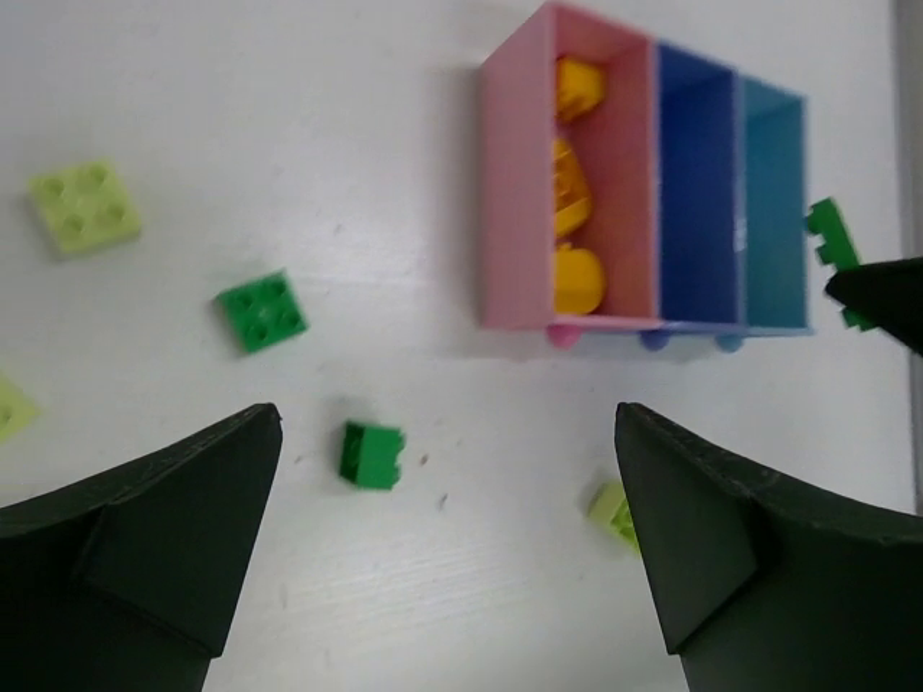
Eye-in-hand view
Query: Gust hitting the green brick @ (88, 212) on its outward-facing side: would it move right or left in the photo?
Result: Right.
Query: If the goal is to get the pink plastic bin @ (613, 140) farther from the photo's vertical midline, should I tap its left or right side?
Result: Left.
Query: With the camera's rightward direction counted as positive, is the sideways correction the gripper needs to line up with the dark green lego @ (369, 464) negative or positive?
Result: Negative.
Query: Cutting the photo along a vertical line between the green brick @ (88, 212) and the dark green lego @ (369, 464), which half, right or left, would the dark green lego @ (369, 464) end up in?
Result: Right.
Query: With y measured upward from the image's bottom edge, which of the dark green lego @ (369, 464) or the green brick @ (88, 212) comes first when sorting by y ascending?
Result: The dark green lego.
